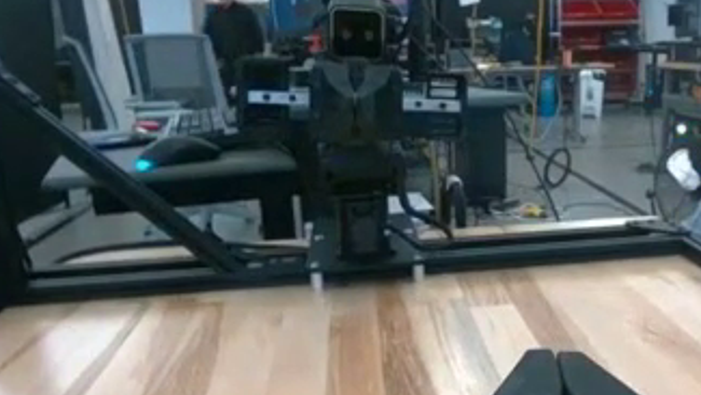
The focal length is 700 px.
How much greater is the camera distance to point [542, 260] than to point [253, 85]? In inches, please. Tell me briefly. It's 7.2 inches deeper.
What distance separates point [680, 5] from the camera? In inches, please. Tell me briefly. 171.9 inches from the camera.
Give me the depth of point [346, 385]. In inches, please. Tell me briefly. 21.2 inches, roughly.
please estimate depth for point [641, 322]
In inches, please. Tell me briefly. I'd say 23.6 inches.
Need depth of point [203, 201] from the camera. In inches, please. Tell me briefly. About 45.4 inches from the camera.
At what distance from the camera does point [622, 193] appear? In inches, please. Tell me briefly. Looks like 132.3 inches.
